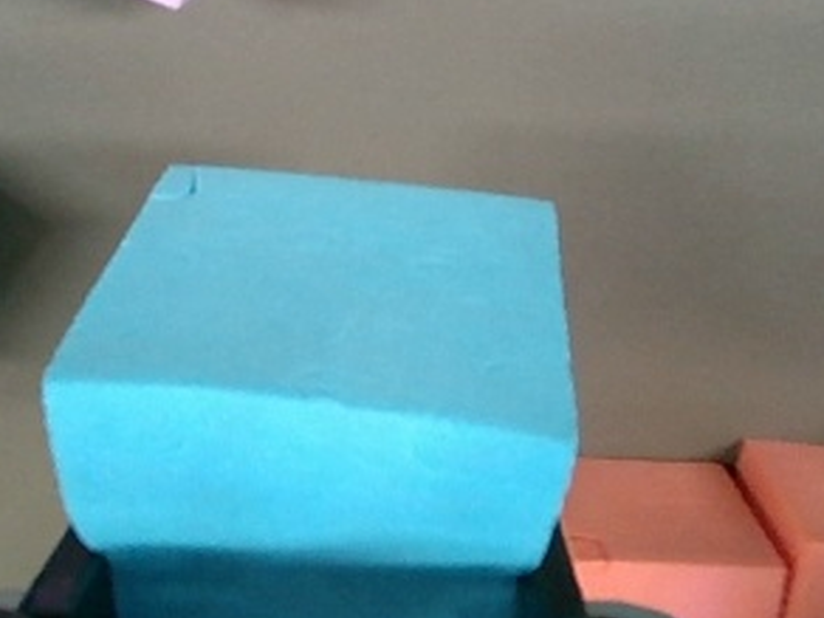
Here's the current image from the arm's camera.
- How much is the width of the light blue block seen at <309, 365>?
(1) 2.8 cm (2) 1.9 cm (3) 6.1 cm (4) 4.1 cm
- 3
